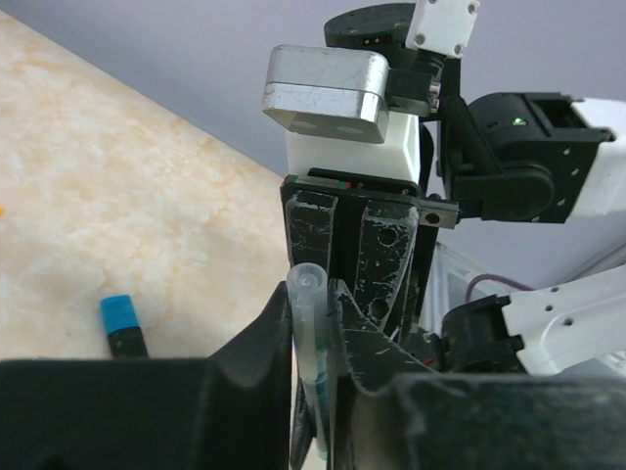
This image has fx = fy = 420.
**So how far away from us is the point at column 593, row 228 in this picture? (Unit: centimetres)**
64.4 cm

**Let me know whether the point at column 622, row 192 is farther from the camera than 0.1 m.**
yep

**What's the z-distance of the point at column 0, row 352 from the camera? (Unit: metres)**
0.309 m

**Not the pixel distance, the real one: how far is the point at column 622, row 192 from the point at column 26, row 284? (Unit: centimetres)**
43.6 cm

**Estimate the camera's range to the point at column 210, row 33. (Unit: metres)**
0.587 m

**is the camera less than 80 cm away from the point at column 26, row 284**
yep

